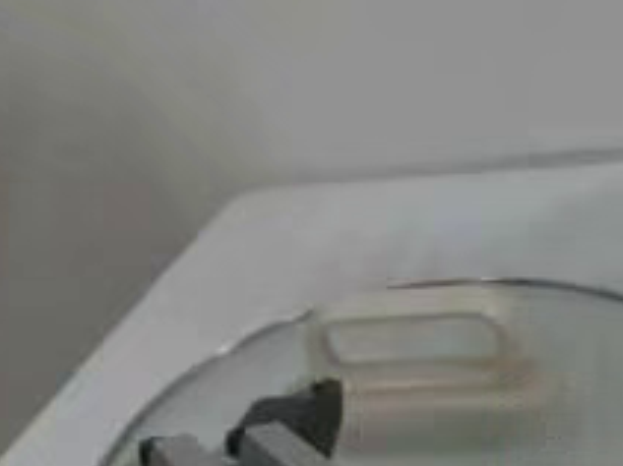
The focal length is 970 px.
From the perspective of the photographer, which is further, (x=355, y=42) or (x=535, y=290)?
(x=355, y=42)

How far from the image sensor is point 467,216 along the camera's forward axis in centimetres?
64.1

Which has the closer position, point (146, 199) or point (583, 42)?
point (583, 42)

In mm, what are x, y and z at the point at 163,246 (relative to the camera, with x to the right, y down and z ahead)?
(-114, 9, 812)

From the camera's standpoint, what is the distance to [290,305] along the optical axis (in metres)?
0.57

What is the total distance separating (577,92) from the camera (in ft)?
2.22

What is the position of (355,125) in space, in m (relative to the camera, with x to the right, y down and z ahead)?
(0.035, -0.081, 0.730)

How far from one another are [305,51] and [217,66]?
0.228 ft

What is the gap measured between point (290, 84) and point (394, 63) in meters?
0.08

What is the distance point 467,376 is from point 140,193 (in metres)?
0.46

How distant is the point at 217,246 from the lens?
675mm

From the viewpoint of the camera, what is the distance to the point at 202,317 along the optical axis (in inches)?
22.72

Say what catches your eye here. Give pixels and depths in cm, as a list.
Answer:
- cover (426, 370): 41.0 cm

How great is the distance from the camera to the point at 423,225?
63.9cm

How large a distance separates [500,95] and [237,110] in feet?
0.65

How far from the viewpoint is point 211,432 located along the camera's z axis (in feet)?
1.51

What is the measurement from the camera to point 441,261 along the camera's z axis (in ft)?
1.92
